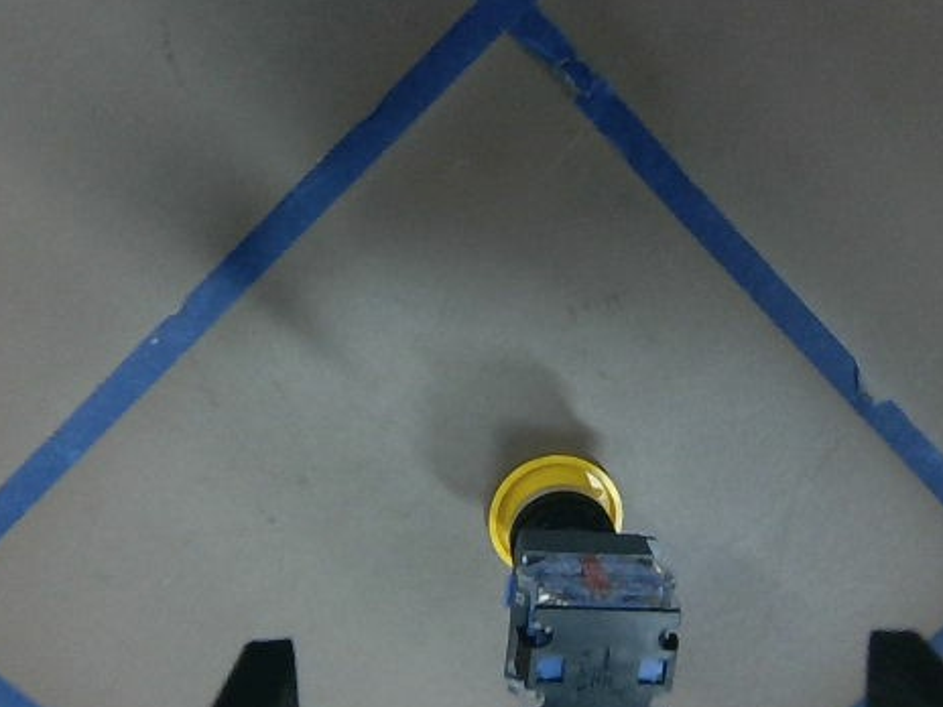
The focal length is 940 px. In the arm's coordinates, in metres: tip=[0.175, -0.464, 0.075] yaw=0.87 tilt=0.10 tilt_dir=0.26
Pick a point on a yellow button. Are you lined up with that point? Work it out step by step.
Yellow button: at (545, 472)
Where the gripper would land: (535, 518)
Error right in the image: about 0.006 m
Error up in the image: about 0.001 m
Image right, in the arm's axes = (cos(yaw), sin(yaw)) = (cos(0.87), sin(0.87)) = (0.645, 0.764)
Image up, in the arm's axes = (-sin(yaw), cos(yaw)) = (-0.764, 0.645)
Move = error right * image right + error up * image up = 0.006 * (0.645, 0.764) + 0.001 * (-0.764, 0.645) = (0.003, 0.005) m
Goal = tip + move = (0.175, -0.464) + (0.003, 0.005) = (0.178, -0.459) m
Length of the move = sqrt(0.003^2 + 0.005^2) = 0.006 m
Lined up (within 0.02 m)? 0.006 < 0.02, so yes
